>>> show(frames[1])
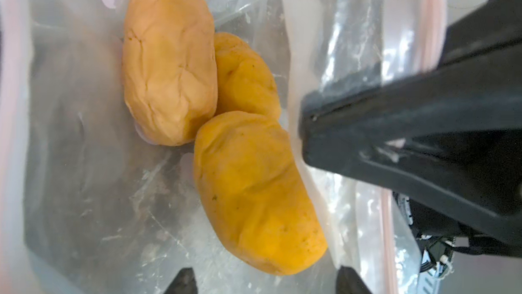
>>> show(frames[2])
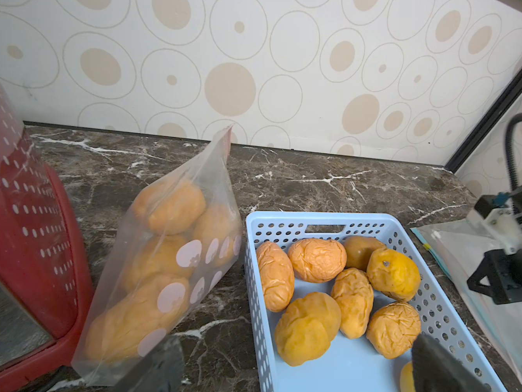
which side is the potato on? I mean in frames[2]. Right.
